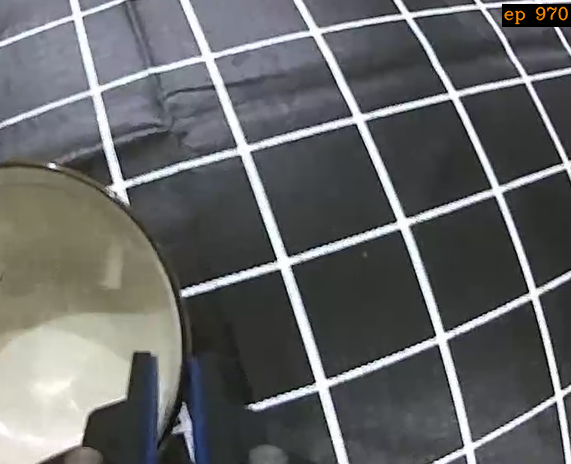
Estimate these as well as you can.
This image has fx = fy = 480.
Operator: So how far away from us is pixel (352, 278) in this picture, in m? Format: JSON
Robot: {"estimate_m": 0.196}
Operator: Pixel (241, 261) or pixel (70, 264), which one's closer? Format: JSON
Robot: {"estimate": "pixel (70, 264)"}
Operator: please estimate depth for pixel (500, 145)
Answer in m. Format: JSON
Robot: {"estimate_m": 0.221}
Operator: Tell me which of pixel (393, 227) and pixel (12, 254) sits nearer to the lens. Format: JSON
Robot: {"estimate": "pixel (12, 254)"}
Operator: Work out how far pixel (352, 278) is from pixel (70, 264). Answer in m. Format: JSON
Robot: {"estimate_m": 0.111}
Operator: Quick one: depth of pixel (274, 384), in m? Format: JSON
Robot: {"estimate_m": 0.182}
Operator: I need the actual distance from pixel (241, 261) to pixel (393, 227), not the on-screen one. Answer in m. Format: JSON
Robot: {"estimate_m": 0.067}
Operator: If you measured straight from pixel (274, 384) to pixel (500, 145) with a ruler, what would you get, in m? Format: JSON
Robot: {"estimate_m": 0.158}
